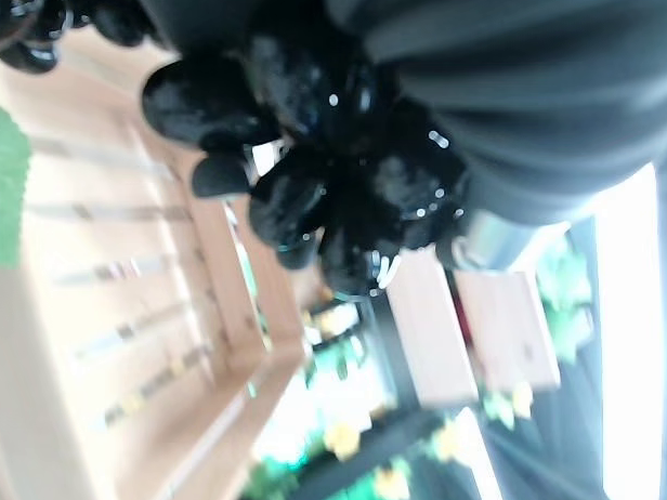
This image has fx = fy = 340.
> the surface at x=537, y=186 vs the surface at x=341, y=158, which is further away
the surface at x=341, y=158
> the surface at x=453, y=216 vs the surface at x=368, y=68, which is further away
the surface at x=453, y=216
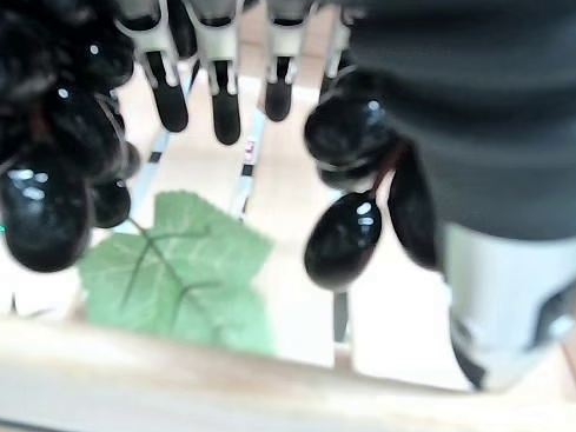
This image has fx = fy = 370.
> the surface at x=531, y=290 vs the surface at x=229, y=419, which is further away
the surface at x=229, y=419
> the surface at x=491, y=393 vs the surface at x=223, y=133, which is further away
the surface at x=223, y=133
